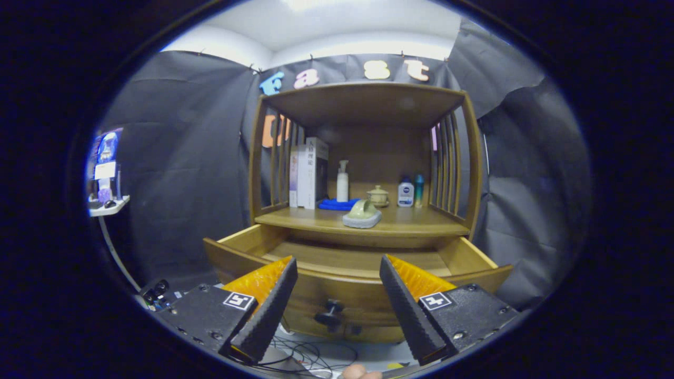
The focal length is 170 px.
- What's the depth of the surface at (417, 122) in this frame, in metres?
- 0.528 m.
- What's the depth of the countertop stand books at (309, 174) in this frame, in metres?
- 0.547 m.
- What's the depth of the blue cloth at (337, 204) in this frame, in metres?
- 0.557 m.
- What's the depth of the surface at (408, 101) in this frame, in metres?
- 0.378 m.
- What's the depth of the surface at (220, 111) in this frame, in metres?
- 0.878 m.
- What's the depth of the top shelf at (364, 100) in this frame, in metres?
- 0.411 m.
